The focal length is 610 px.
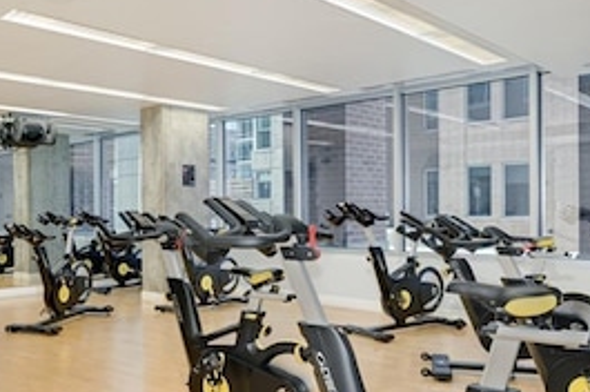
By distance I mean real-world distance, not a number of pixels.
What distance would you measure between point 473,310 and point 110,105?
5699 millimetres

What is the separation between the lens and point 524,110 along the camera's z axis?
707 centimetres

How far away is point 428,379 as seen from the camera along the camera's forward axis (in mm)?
4668

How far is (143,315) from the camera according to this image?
7.44m

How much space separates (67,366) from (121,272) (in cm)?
462

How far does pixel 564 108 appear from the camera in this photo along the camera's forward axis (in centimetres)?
687

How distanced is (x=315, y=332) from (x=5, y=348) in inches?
177

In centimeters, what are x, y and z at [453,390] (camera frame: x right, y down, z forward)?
(109, 139, 440)

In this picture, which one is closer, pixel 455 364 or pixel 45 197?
pixel 455 364

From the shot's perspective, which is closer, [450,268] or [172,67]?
[450,268]

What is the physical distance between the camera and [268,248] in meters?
2.24

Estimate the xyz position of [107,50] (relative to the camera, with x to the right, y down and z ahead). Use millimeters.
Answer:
(-1683, -1282, 5338)

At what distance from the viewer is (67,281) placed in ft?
21.7

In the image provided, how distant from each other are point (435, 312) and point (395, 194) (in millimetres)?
1688

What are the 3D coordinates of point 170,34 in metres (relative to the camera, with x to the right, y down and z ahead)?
(-1.03, -1.29, 4.93)

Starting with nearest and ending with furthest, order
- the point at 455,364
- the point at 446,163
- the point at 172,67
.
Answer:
the point at 455,364 → the point at 172,67 → the point at 446,163

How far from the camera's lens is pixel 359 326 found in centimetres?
669

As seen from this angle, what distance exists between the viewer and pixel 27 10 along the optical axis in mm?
4179

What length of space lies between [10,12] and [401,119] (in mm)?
4968

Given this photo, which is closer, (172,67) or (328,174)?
(172,67)

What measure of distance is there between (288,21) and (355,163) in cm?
405

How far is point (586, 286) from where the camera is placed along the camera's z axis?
629 cm

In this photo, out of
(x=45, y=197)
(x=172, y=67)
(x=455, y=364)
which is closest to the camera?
(x=455, y=364)
